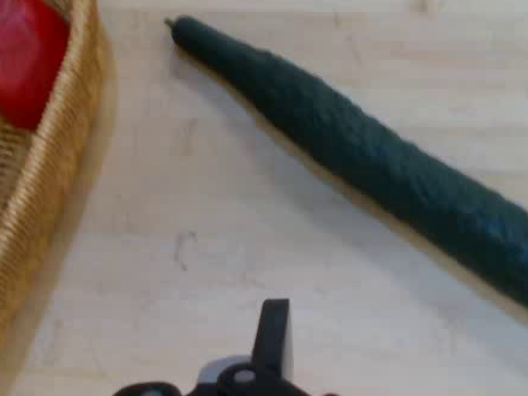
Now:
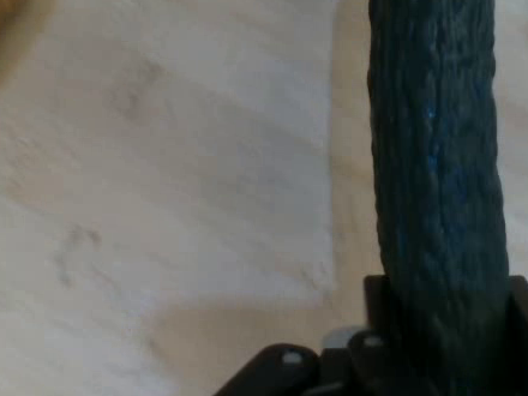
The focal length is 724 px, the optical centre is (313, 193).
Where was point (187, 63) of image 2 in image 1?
[210, 110]
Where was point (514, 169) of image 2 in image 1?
[439, 87]
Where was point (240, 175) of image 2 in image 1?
[270, 161]
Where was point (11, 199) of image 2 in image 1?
[131, 235]
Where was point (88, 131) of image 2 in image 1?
[164, 175]
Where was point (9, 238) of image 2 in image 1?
[138, 258]
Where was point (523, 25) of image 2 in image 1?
[408, 5]
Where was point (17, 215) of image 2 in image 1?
[138, 242]
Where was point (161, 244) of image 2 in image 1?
[237, 221]
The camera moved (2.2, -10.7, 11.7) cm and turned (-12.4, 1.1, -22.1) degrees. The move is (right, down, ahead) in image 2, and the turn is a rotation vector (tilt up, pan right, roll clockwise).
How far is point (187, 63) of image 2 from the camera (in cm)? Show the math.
In image 1: (210, 110)
Lens distortion: small
With the camera's turn undone = (210, 110) rotated by (12.4, -1.1, 22.1) degrees = (262, -90)
Disparity in y = -90 − 63 = -153 px
Pixels from centre = -90 − 193 = -283 px
Depth = (focal length × move down − pixels from centre × move ahead) / disparity = (724 × (-10.7) − (-283) × 11.7) / (-153) = (-7746.8 − (-3311.1)) / (-153) = -4435.7 / (-153) = 29.0 cm
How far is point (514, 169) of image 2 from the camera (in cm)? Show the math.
In image 1: (439, 87)
Lens distortion: small
With the camera's turn undone = (439, 87) rotated by (12.4, -1.1, 22.1) degrees = (494, -19)
Disparity in y = -19 − 169 = -188 px
Pixels from centre = -19 − 193 = -212 px
Depth = (focal length × move down − pixels from centre × move ahead) / disparity = (724 × (-10.7) − (-212) × 11.7) / (-188) = (-7746.8 − (-2480.4)) / (-188) = -5266.4 / (-188) = 28.0 cm
